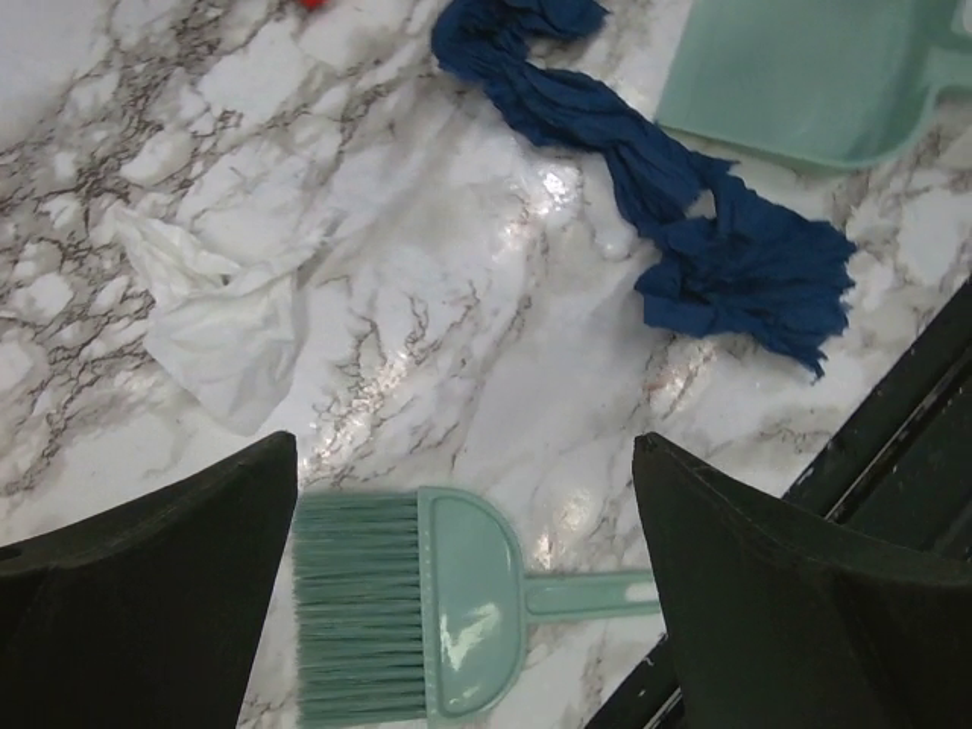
1. Of the white tissue near (x=222, y=327) and the teal brush near (x=410, y=623), how many sit further right in the photo than the teal brush near (x=410, y=623): none or one?
A) none
B) one
A)
2. If a plate must go to the left of both the teal brush near (x=410, y=623) and the white tissue near (x=222, y=327) in the image, which one must it go beside, the teal brush near (x=410, y=623) or the white tissue near (x=222, y=327)?
A) the teal brush
B) the white tissue
B)
3. Suppose you tipped the photo onto its side so its top edge faced right. Which of the white tissue near (x=222, y=327) or the teal brush near (x=410, y=623) would sit nearer the left edge?
A) the teal brush
B) the white tissue
A)
